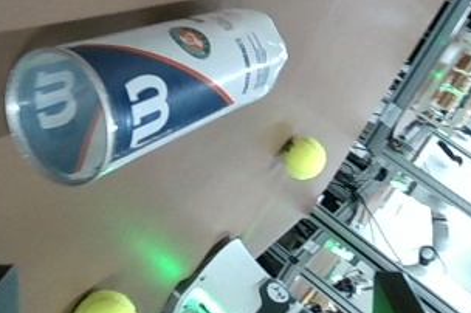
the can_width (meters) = 0.066
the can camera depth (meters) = 0.300
